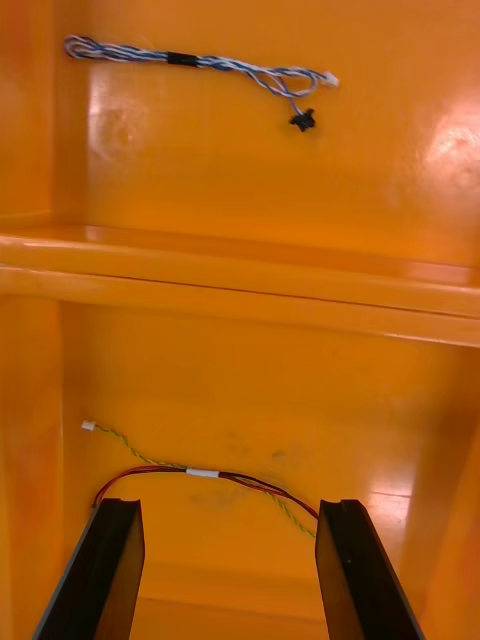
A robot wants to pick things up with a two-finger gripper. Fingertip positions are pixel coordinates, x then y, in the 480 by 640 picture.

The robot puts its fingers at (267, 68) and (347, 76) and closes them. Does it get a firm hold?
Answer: No

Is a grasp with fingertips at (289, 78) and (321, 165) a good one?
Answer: Yes

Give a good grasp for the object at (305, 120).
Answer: [[290, 98], [310, 150]]

